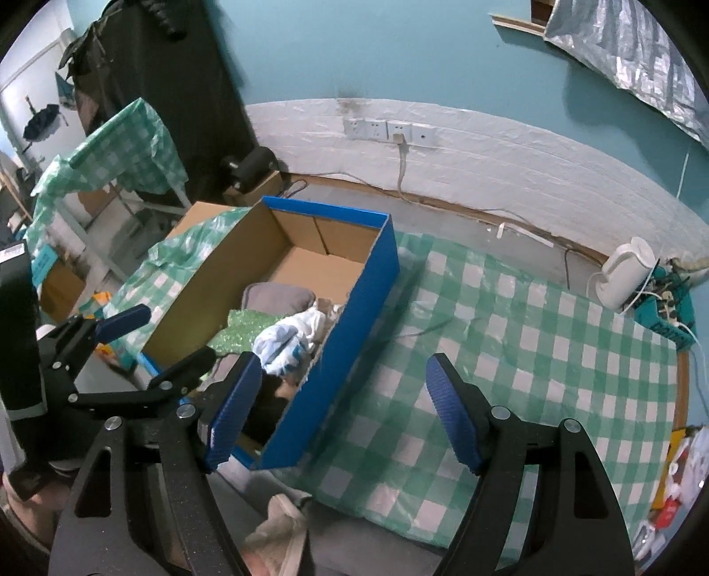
* **camera-to-spot at pixel (175, 386) distance (inches):** 5.0
* **camera-to-spot at pixel (332, 487) distance (inches):** 9.8
* **camera-to-spot at pixel (570, 292) distance (inches):** 12.6
* **camera-to-spot at pixel (296, 195) distance (inches):** 46.4
* **camera-to-spot at pixel (230, 313) distance (inches):** 14.0
* **camera-to-spot at pixel (196, 129) distance (inches):** 33.1
* **dist the spot at pixel (230, 313) to the spot at pixel (570, 292) (inches):** 20.3
